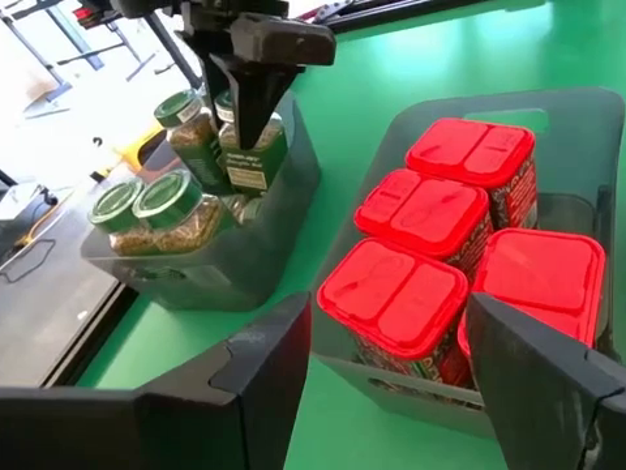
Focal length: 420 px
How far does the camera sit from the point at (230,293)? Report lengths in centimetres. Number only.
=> 33
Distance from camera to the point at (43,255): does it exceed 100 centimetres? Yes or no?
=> Yes
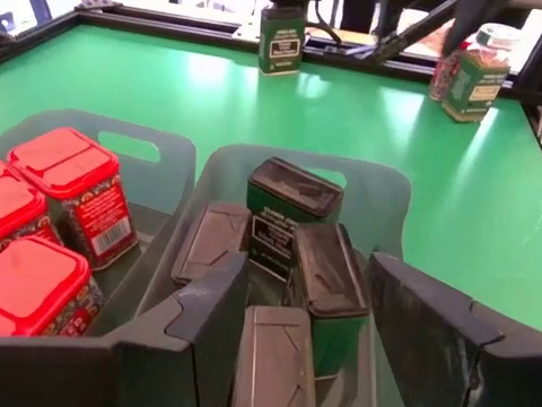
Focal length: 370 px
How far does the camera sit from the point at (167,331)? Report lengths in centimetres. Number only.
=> 6
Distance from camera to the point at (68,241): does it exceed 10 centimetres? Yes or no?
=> Yes
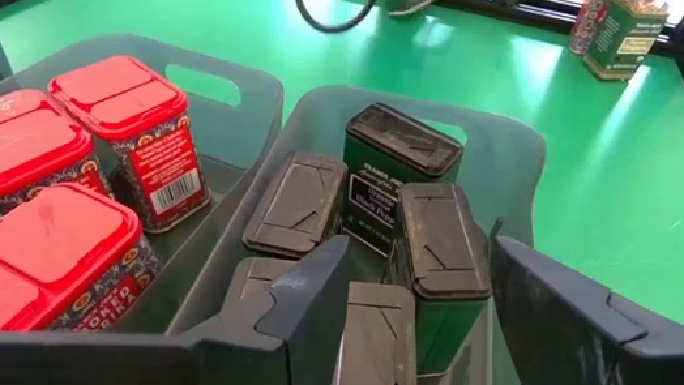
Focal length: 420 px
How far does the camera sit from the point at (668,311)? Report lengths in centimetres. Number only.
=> 24
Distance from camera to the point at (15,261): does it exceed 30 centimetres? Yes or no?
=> No
